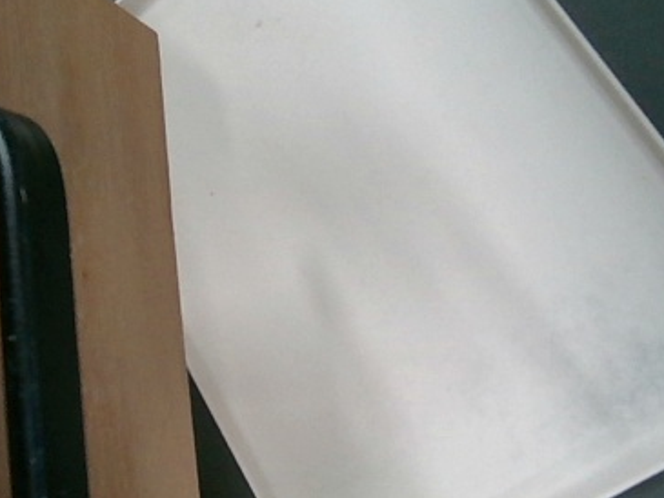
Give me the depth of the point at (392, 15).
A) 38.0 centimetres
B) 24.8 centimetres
A

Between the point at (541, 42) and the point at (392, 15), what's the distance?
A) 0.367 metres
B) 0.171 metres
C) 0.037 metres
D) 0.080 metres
D

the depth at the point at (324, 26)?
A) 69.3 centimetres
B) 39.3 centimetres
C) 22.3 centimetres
B

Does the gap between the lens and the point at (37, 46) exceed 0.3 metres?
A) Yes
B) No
B

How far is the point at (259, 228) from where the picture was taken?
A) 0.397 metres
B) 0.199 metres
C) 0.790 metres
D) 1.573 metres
A

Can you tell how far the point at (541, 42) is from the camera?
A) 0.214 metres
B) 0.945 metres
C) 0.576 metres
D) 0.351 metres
D

